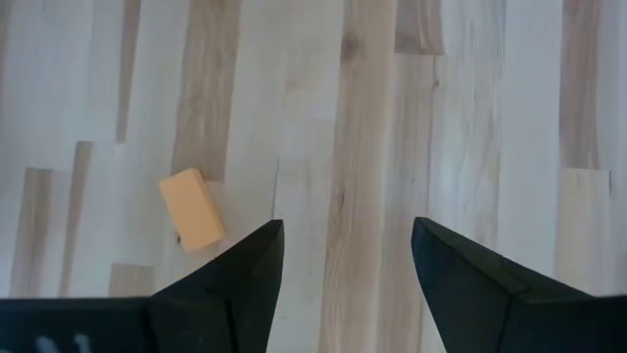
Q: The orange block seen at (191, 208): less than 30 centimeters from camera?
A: yes
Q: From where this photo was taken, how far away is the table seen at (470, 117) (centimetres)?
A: 25.4 centimeters
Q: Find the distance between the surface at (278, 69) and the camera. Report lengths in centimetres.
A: 26.7 centimeters
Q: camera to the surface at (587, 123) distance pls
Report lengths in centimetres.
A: 24.7 centimeters
